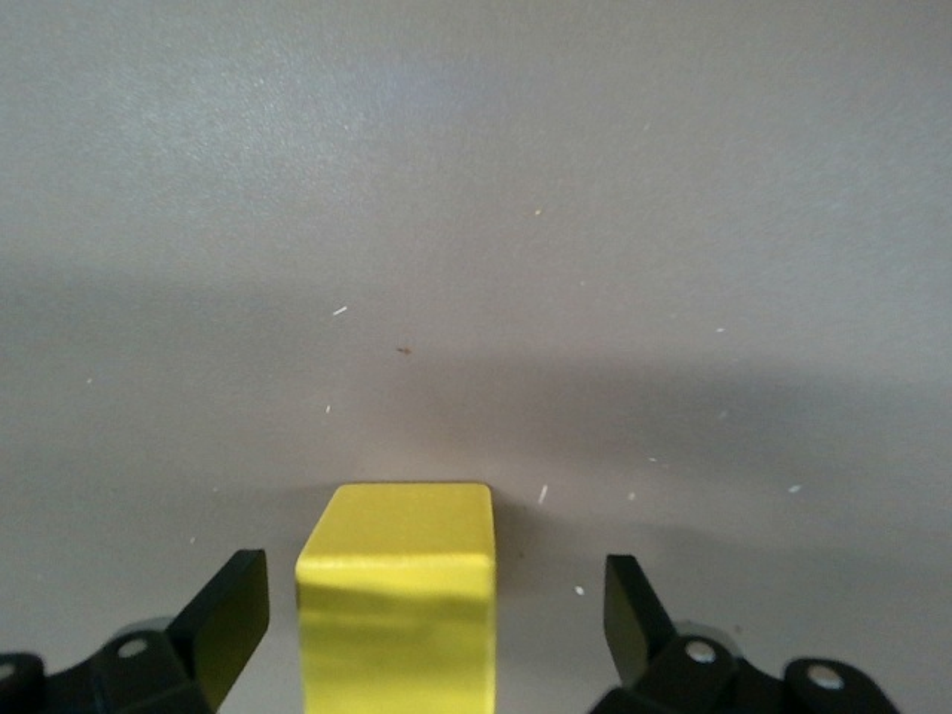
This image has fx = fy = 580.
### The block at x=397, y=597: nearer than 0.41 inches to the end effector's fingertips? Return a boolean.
false

